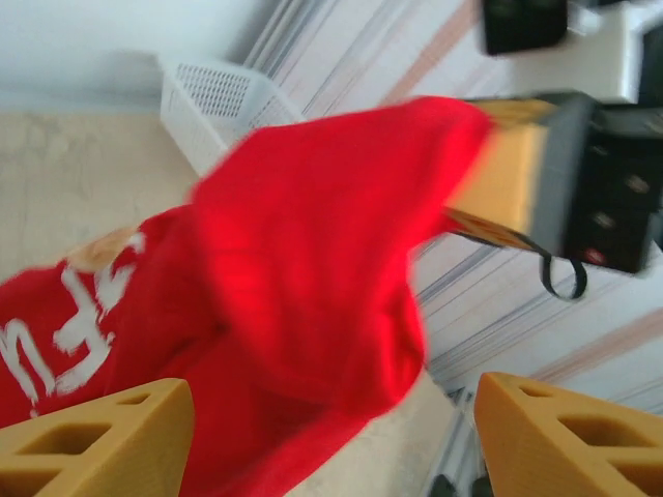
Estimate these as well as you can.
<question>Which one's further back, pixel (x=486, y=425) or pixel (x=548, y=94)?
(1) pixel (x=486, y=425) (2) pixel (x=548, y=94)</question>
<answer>(2) pixel (x=548, y=94)</answer>
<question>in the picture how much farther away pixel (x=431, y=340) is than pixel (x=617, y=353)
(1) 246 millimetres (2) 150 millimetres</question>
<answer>(2) 150 millimetres</answer>
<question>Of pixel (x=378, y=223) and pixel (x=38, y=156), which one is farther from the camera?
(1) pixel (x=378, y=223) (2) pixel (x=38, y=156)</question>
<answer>(2) pixel (x=38, y=156)</answer>
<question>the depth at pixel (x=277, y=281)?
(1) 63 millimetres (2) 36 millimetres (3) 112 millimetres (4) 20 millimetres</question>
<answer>(3) 112 millimetres</answer>
